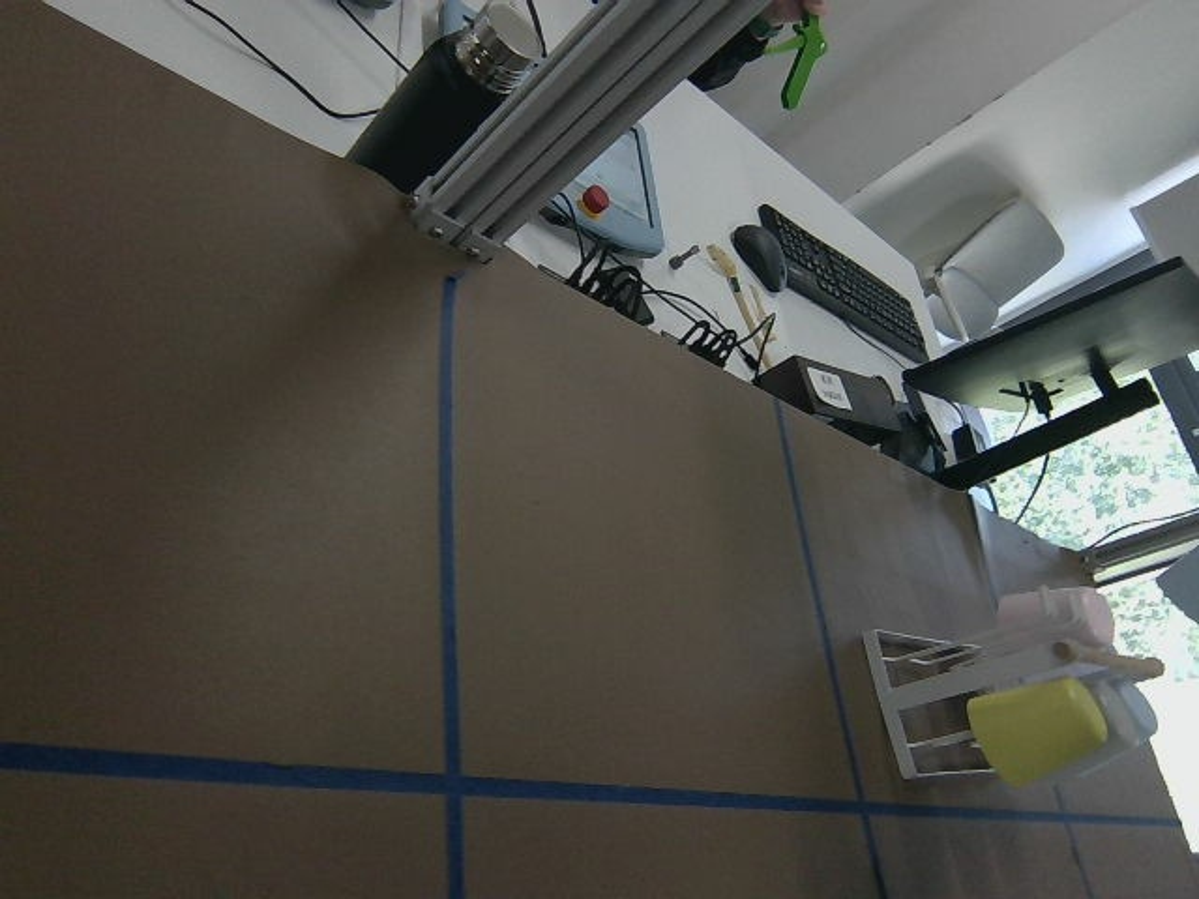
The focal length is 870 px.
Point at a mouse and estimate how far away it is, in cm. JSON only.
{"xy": [755, 244], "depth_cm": 121.7}
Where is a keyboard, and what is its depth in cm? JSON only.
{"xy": [821, 272], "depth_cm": 136.3}
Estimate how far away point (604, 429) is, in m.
0.677
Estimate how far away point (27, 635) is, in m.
0.356
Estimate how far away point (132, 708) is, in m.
0.372
